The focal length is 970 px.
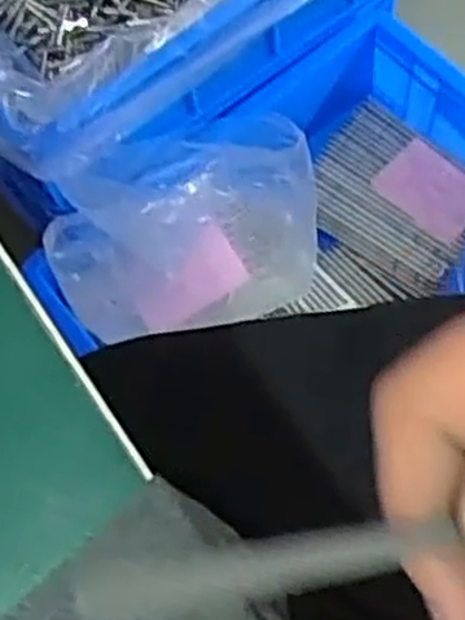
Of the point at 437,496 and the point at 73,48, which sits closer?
the point at 437,496

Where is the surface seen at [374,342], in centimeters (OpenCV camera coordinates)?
(6.7, 1.5, 45.0)

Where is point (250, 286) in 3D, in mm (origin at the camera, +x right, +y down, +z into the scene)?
(15, -20, 795)

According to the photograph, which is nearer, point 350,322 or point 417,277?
point 350,322

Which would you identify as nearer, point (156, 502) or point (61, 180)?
point (156, 502)

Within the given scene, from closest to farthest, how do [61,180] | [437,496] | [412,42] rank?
[437,496] < [61,180] < [412,42]

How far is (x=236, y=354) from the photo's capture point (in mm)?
478

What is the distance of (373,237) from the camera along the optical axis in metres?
0.850

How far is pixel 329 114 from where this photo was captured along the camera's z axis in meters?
0.901

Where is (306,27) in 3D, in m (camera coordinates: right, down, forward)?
(0.065, -0.247, 0.827)

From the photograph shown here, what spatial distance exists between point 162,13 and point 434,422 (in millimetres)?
739

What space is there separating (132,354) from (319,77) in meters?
0.470

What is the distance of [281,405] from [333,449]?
0.105 ft

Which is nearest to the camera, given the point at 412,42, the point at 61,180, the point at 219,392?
the point at 219,392

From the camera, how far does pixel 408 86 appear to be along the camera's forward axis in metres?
0.868

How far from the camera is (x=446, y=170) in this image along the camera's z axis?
33.68 inches

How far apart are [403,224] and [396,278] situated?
4.9 cm

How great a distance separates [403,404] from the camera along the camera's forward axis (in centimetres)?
16.5

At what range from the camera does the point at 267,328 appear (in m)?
0.488

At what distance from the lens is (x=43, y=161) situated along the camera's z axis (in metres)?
0.713

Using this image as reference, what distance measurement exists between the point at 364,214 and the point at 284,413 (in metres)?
0.435

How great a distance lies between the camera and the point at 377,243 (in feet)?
2.780

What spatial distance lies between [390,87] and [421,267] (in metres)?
0.180
